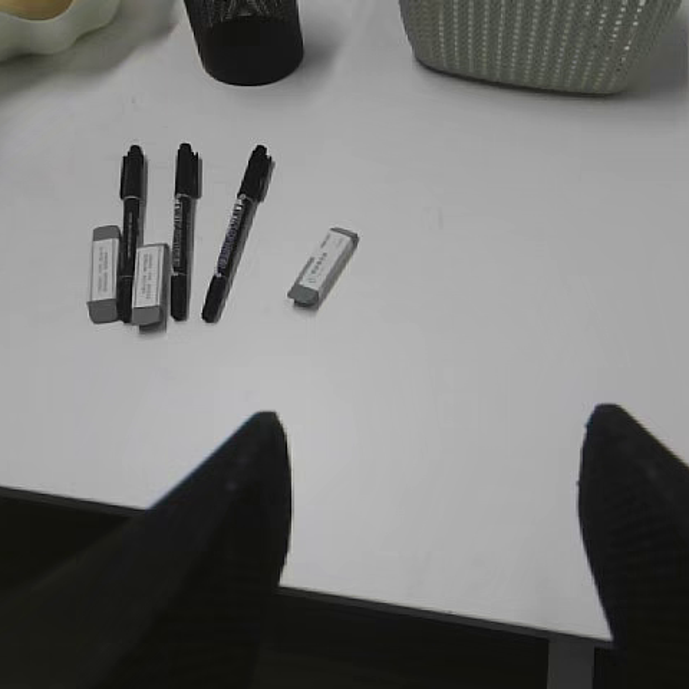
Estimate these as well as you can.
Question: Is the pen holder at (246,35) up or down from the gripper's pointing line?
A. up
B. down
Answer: A

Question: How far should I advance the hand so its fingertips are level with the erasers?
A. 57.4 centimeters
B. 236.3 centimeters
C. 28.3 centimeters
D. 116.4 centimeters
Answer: C

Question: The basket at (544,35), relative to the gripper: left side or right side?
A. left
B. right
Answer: B

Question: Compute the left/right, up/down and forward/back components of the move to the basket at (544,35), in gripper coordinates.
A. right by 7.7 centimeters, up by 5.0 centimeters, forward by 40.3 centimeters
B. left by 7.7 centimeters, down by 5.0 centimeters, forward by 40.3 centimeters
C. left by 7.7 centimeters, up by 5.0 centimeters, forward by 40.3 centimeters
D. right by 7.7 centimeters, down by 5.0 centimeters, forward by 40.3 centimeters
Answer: A

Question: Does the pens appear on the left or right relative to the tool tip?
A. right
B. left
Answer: B

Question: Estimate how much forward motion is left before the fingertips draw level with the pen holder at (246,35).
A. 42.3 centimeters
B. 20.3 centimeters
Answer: A

